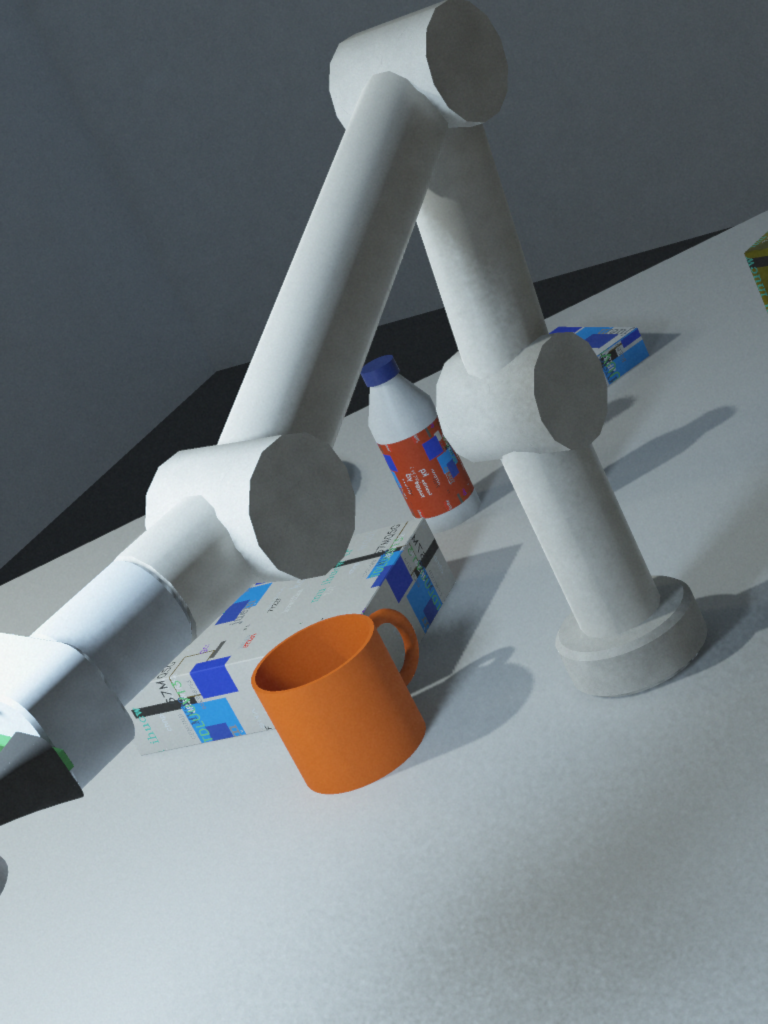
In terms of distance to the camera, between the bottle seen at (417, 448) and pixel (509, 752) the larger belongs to the bottle seen at (417, 448).
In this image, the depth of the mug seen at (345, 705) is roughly 1.141 meters.
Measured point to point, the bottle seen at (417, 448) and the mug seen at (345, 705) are 0.362 meters apart.
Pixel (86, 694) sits 0.770 meters from the camera.
